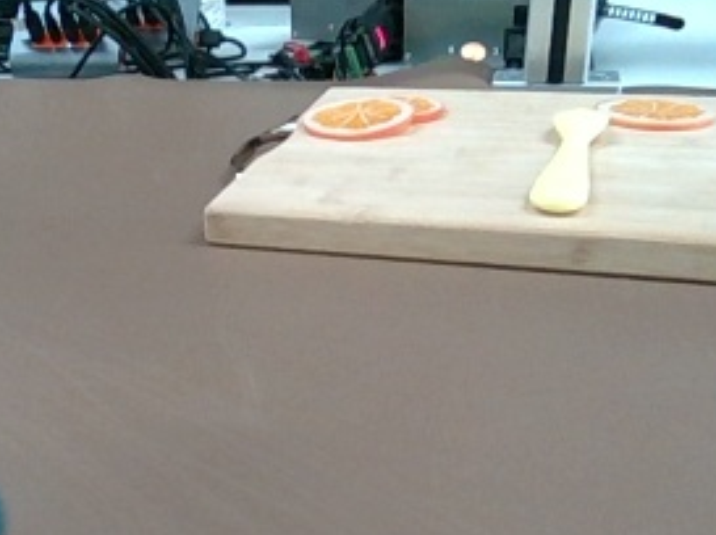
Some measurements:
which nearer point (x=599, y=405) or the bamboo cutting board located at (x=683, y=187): Point (x=599, y=405).
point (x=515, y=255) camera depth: 16.3 inches.
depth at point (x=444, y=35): 31.6 inches.
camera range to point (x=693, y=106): 22.6 inches.
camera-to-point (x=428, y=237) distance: 16.4 inches.
